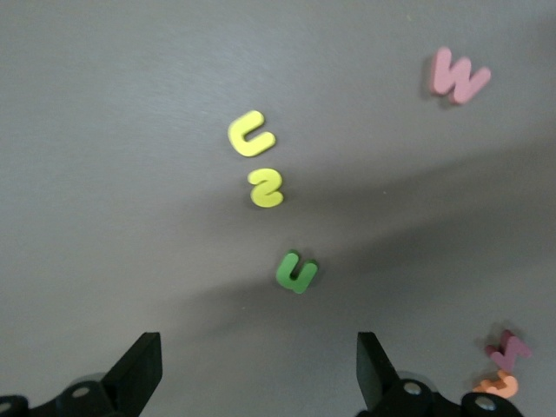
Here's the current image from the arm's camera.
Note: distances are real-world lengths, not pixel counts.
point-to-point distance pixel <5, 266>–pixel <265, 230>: 7.0 in
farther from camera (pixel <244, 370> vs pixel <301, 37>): Pixel <244, 370>
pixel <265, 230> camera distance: 8.8 in
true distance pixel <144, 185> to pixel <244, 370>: 5.9 in
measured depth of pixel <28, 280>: 9.0 in
